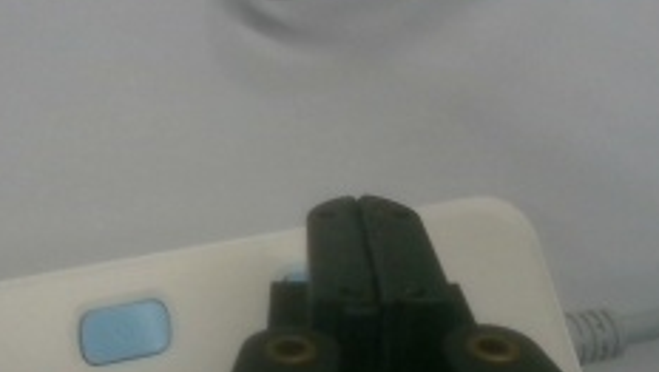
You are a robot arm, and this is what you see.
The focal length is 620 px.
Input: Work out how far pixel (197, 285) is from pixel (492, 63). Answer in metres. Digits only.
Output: 0.116
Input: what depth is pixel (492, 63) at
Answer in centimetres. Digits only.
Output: 19.2
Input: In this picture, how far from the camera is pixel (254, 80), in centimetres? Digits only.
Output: 18.0
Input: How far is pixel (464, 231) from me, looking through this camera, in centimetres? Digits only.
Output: 13.9
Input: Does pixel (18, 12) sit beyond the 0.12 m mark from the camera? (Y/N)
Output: Y
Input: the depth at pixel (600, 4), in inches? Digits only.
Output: 8.0
